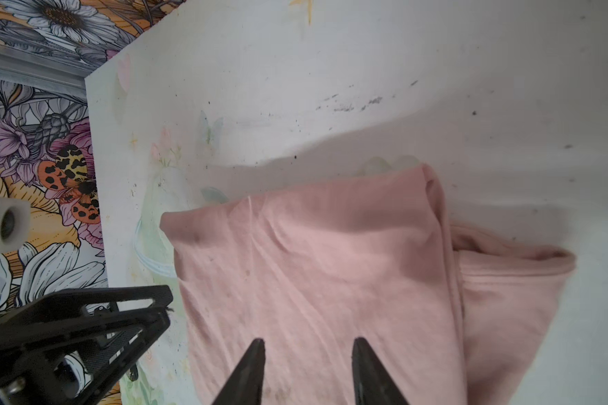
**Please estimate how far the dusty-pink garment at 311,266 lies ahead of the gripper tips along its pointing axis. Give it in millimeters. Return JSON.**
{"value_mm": 57}

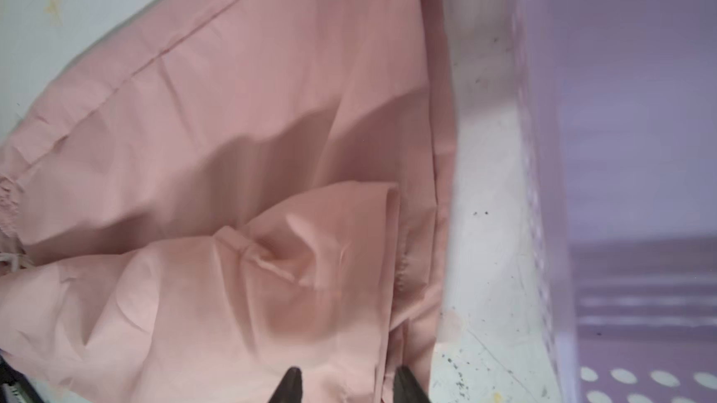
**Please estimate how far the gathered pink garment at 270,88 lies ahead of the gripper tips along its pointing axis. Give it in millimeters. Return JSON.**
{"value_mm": 138}

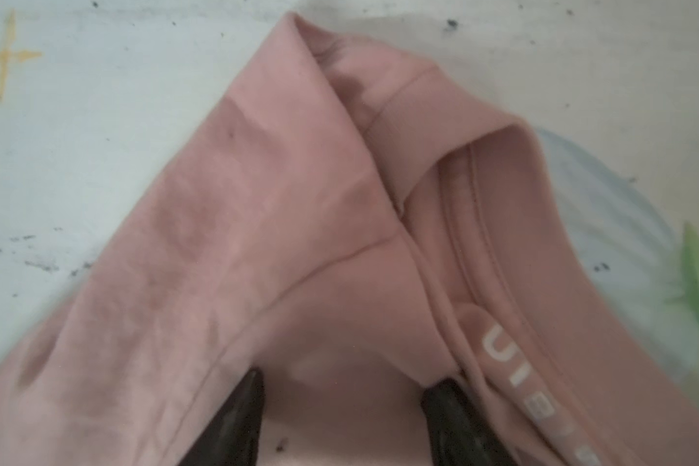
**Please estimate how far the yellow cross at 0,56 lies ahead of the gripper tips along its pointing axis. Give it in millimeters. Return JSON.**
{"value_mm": 84}

